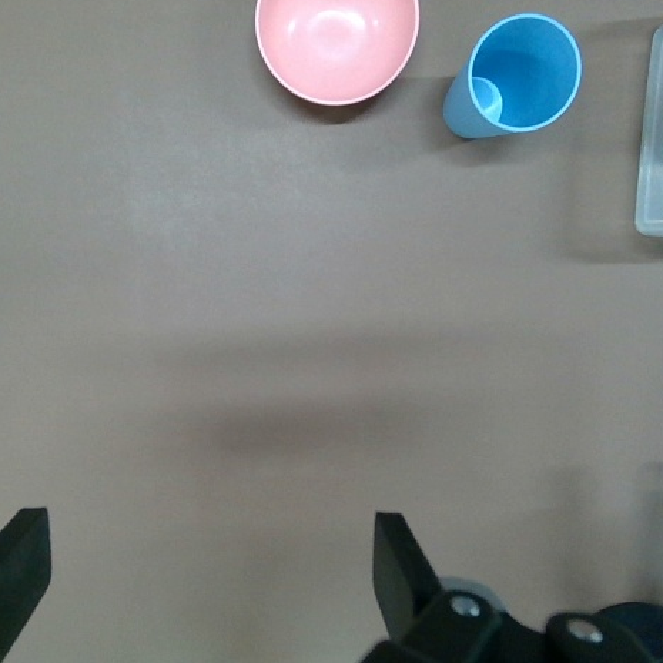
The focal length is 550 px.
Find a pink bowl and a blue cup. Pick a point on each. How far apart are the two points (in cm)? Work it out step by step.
Pink bowl: at (337, 39), depth ≈ 49.3 cm
Blue cup: at (516, 84), depth ≈ 47.5 cm
Offset in the image plane ≈ 16.1 cm
Depth offset = 49.3 − 47.5 = 1.8 cm
Straight-line distance = √(offset in the image plane² + depth offset²) = √(16.1² + 1.8²) = 16.2 cm
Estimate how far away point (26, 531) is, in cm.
13.5
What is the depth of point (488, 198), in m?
0.520
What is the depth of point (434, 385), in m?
0.548
